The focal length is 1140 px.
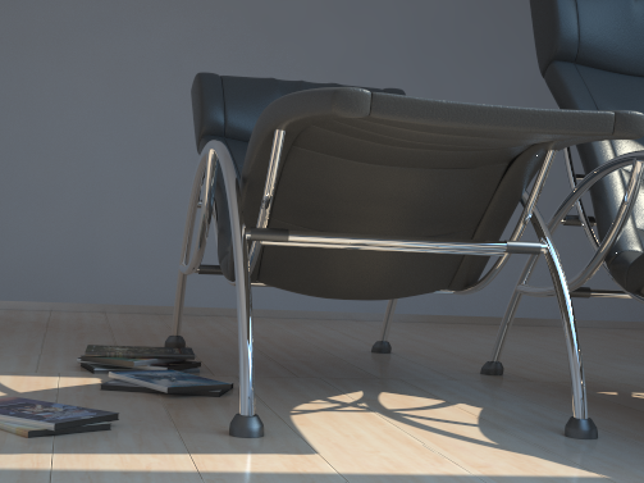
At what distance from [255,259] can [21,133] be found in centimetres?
297

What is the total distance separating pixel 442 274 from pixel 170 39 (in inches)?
114

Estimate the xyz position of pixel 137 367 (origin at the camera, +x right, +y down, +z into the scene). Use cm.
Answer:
(-53, 36, 326)

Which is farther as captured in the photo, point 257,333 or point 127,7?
point 127,7

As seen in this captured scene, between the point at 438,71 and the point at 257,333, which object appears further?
the point at 438,71

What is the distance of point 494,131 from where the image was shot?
6.96 feet

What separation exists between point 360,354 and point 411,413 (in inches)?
53.1

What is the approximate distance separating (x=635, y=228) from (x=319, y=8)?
9.95 ft

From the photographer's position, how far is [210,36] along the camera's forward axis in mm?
5599

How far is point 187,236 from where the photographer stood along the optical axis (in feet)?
12.2

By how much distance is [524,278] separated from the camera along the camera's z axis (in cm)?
343

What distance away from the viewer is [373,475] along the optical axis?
6.59 ft

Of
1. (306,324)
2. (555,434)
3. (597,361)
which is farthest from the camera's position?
(306,324)

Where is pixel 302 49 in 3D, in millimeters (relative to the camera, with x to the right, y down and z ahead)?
(-93, -947, 5694)

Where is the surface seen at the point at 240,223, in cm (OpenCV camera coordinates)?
(-19, -4, 260)

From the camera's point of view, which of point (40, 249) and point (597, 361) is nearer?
point (597, 361)

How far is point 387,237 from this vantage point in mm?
2664

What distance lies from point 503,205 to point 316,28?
3018 mm

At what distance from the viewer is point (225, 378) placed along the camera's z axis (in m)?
3.26

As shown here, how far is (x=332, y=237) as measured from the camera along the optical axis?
2635 mm

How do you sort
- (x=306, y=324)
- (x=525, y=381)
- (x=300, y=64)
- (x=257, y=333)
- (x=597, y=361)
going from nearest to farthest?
1. (x=525, y=381)
2. (x=597, y=361)
3. (x=257, y=333)
4. (x=306, y=324)
5. (x=300, y=64)

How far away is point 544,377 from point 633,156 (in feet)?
3.58

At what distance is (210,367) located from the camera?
3.52 m
